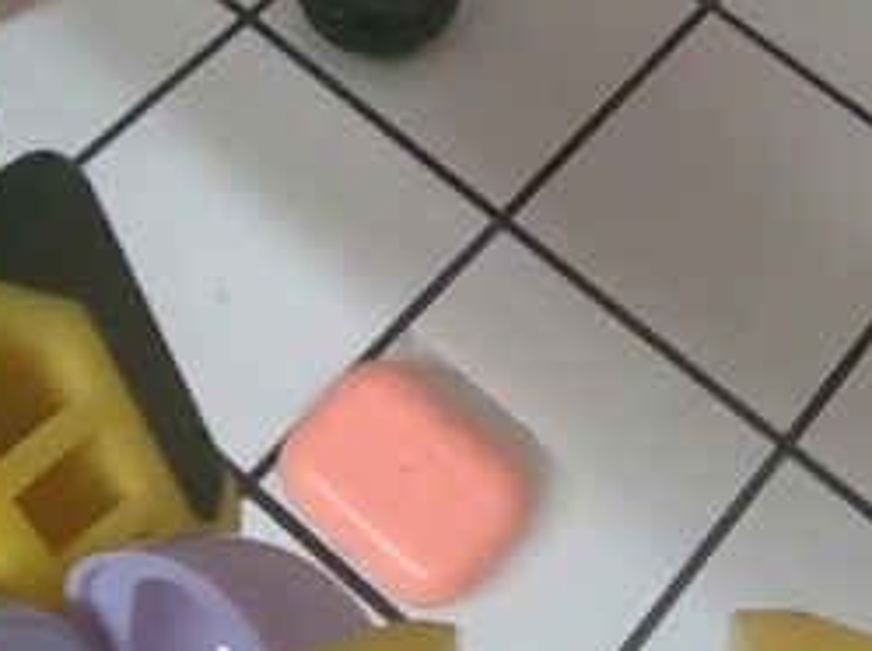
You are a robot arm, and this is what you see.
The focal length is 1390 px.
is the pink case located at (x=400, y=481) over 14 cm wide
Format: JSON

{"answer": false}

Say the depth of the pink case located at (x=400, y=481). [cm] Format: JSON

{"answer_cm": 33.5}

